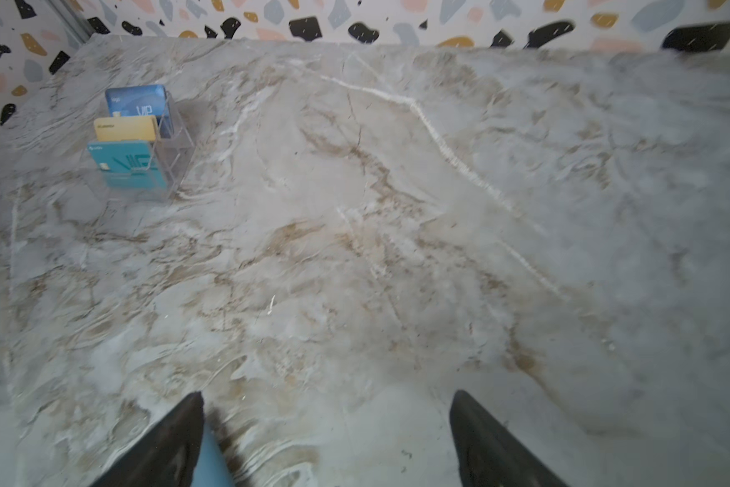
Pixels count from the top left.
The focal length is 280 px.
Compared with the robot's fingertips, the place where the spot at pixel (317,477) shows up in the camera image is lower.
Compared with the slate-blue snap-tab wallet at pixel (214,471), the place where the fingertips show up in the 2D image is higher.
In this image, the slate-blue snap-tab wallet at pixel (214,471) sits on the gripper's left.
